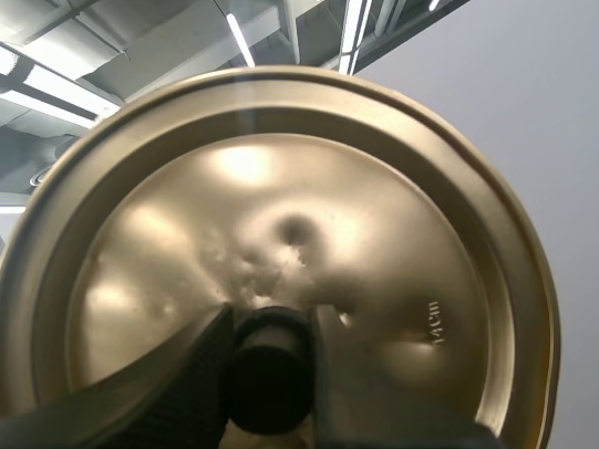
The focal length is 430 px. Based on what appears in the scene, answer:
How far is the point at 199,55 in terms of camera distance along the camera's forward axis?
2.80 meters

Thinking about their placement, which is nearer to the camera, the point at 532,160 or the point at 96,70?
the point at 532,160

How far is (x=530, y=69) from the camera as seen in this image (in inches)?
18.49

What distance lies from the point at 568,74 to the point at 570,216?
0.16 metres

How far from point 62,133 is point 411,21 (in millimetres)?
2502

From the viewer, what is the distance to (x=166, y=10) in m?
2.31

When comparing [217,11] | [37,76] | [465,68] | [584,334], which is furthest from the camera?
[217,11]

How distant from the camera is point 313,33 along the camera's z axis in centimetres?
314.2

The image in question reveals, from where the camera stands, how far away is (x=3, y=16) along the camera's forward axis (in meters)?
1.97

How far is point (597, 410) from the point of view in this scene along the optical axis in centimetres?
39.3

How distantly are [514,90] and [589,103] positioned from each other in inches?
3.11

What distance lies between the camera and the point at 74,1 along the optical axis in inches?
80.45

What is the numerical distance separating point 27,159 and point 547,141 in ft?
9.48

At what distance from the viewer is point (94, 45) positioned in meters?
2.33

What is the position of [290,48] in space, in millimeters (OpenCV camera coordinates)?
(-61, -1236, 2979)

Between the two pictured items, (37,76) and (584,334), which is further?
(37,76)

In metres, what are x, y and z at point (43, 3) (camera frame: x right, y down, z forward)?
(-1.172, -1.015, 1.984)
